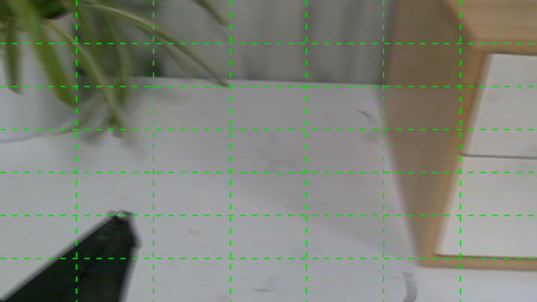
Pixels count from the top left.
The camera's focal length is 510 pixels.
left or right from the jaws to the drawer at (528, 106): right
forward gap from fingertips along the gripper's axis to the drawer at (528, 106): 0.22 meters
